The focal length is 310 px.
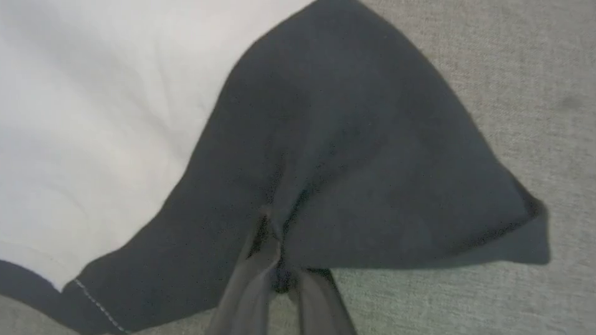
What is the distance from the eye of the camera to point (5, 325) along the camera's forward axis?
4.46 inches

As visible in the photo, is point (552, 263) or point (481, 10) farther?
point (481, 10)

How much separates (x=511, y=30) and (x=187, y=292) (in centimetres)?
18.8

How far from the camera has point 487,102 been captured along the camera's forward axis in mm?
143

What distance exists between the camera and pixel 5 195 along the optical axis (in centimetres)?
12.4

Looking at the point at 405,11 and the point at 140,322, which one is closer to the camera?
the point at 140,322

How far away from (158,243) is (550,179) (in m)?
0.161

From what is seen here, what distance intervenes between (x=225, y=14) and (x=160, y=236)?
8.8 cm

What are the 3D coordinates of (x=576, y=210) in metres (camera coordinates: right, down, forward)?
(0.112, 0.018, 0.129)

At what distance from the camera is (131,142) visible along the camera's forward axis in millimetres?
124

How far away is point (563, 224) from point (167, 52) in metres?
0.168

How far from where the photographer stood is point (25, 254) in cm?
11.9

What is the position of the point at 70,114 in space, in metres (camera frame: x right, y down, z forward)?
(-0.100, -0.023, 0.128)

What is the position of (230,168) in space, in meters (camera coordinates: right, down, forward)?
(-0.025, 0.000, 0.113)

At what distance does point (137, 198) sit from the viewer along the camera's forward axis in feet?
0.400

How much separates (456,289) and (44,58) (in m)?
0.198

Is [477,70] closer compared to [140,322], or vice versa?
[140,322]

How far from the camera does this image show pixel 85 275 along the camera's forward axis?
117 mm

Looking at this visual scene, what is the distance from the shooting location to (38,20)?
0.411 feet

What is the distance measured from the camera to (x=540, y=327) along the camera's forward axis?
0.117 metres
